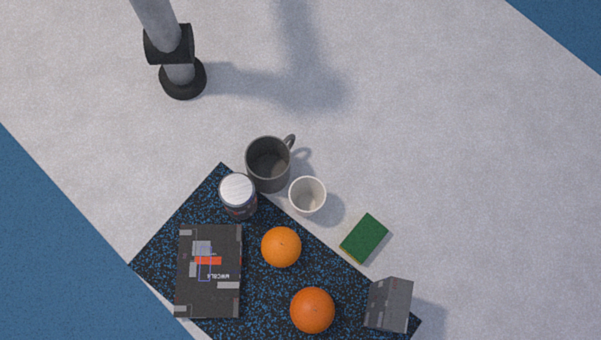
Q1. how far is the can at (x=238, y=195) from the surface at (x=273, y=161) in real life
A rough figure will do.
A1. Close to 17 cm.

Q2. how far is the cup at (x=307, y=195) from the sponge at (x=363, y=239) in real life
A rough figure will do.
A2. Close to 15 cm.

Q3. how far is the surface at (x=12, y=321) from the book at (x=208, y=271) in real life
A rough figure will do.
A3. Close to 105 cm.

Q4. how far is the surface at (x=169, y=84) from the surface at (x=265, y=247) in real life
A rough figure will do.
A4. Close to 41 cm.

